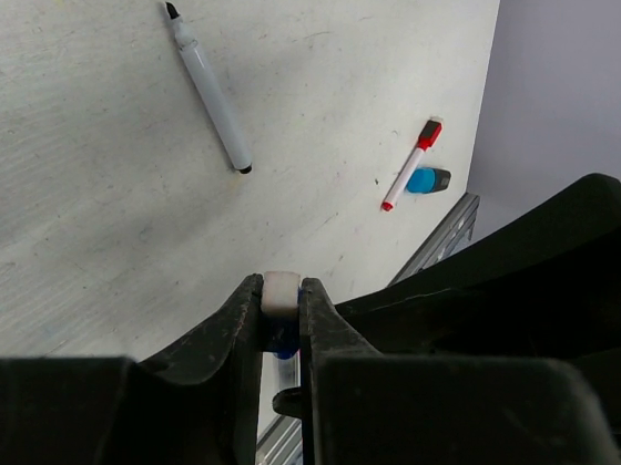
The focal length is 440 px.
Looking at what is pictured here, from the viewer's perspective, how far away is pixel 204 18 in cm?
18.5

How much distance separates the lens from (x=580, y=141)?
56.5 cm

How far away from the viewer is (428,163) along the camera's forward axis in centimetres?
47.5

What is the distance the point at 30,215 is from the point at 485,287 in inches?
6.24

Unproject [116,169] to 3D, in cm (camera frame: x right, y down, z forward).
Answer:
(-7.8, -2.5, 17.4)

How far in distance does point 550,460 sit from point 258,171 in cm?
22.8

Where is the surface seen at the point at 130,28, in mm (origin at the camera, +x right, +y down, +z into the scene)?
(-67, -76, 160)

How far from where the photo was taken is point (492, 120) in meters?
0.614

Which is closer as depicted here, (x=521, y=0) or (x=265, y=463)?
(x=265, y=463)

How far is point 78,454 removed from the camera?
0.102ft

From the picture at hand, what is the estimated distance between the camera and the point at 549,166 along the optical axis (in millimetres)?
606

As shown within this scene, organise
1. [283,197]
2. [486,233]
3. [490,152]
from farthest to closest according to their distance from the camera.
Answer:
[486,233] > [490,152] > [283,197]

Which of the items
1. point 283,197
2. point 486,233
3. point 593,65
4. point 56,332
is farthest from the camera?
point 486,233

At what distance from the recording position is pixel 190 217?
21.6 centimetres

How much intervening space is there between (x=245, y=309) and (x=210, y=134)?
12.4 centimetres

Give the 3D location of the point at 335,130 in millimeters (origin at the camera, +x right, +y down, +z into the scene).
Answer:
(17, -70, 300)

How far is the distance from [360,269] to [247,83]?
0.793ft

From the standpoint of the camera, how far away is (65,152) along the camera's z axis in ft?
0.509

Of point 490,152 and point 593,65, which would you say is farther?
point 490,152

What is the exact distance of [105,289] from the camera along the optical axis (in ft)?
0.618

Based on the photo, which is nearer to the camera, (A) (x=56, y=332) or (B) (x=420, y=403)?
(B) (x=420, y=403)

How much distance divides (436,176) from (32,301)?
1.301ft

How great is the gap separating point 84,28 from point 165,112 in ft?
0.147
